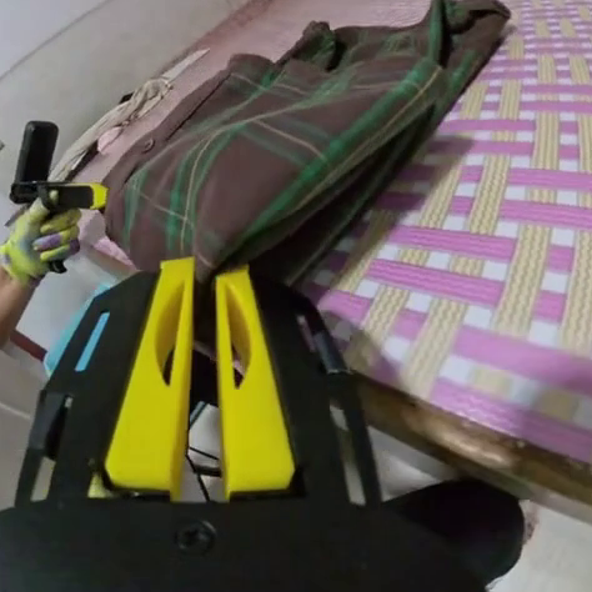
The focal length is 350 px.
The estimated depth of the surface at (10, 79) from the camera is 971 millimeters.
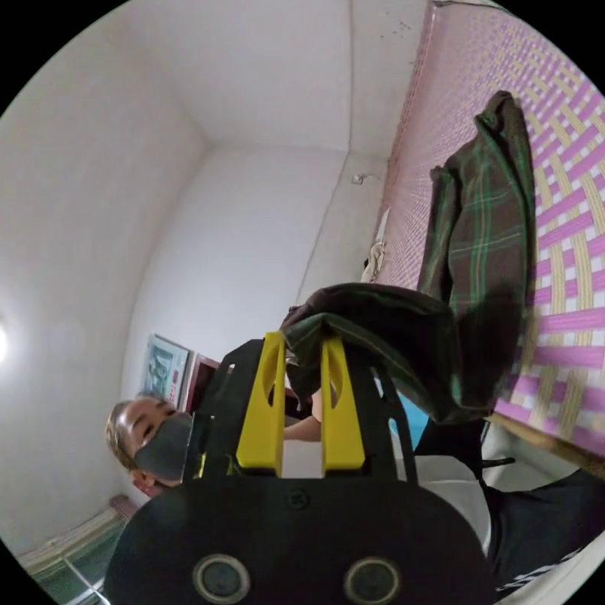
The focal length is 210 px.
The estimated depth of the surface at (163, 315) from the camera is 1969 millimeters.
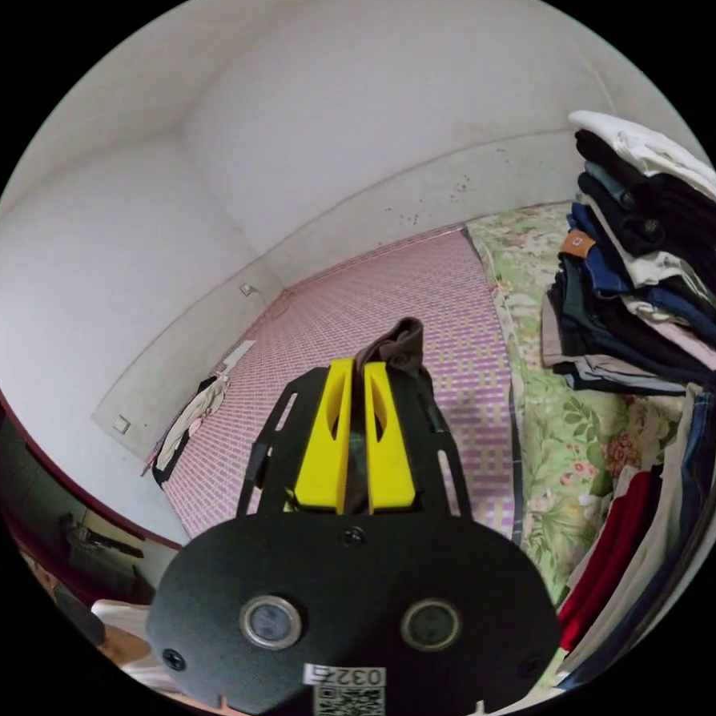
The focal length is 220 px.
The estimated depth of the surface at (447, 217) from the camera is 1233 millimeters.
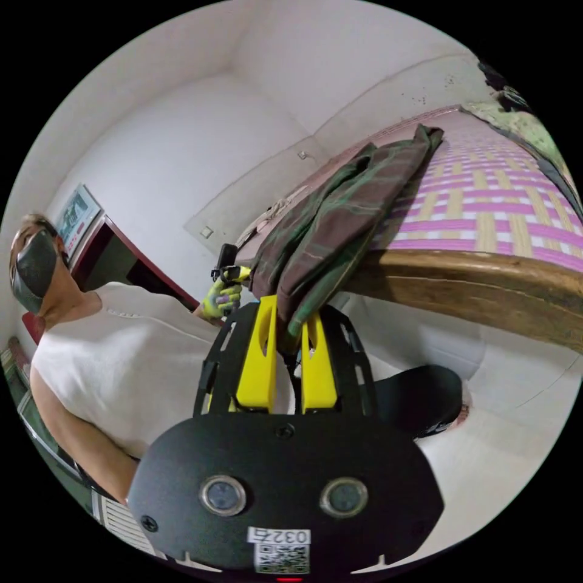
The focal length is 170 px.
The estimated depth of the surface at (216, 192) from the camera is 1392 millimeters.
